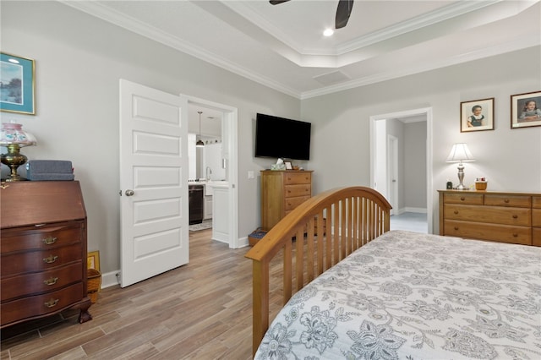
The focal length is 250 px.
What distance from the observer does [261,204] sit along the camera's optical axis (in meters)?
4.26

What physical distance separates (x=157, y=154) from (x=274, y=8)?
6.47 feet

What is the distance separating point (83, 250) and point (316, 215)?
1791 mm

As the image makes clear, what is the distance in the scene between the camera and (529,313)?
0.94m

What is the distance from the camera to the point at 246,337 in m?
1.76

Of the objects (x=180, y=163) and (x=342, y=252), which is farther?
(x=180, y=163)

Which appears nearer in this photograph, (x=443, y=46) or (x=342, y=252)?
(x=342, y=252)

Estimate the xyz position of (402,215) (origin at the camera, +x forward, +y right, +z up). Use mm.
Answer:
(6891, 3588, -951)

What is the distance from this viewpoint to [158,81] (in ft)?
9.56

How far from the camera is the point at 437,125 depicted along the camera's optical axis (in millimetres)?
3652

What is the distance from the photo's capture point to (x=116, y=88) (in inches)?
102

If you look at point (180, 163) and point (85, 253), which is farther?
point (180, 163)

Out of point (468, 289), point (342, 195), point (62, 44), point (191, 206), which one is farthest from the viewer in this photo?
point (191, 206)

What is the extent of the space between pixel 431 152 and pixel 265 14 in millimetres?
2923

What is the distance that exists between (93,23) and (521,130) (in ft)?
16.0

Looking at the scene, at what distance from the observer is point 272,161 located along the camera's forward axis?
4.51 m

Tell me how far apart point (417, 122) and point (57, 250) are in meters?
8.16

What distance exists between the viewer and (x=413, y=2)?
2557 mm

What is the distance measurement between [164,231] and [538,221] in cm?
409

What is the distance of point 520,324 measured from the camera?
0.87m

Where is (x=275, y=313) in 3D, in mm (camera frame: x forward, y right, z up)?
(2062, 45, -1081)

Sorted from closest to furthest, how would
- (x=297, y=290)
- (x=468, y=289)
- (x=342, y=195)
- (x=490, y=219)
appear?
(x=468, y=289), (x=297, y=290), (x=342, y=195), (x=490, y=219)

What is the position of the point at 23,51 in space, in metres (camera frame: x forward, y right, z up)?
(2.07, -2.02, 1.05)
